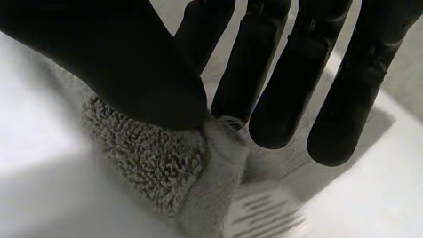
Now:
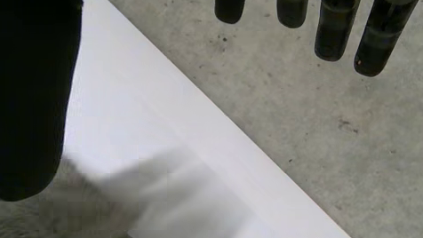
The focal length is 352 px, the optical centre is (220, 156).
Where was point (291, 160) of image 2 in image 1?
out of view
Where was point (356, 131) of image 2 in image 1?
out of view
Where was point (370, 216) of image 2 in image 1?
out of view
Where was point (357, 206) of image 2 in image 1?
out of view
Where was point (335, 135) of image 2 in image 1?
out of view
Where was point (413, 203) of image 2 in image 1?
out of view
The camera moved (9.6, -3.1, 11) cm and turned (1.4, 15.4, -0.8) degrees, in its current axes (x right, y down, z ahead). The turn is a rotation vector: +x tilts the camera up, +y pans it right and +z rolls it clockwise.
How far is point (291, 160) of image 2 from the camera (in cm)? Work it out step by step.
In image 1: out of view, so can't triangulate
Depth: about 50.5 cm
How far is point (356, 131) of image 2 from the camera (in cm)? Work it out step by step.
In image 1: out of view, so can't triangulate
Depth: about 46.7 cm
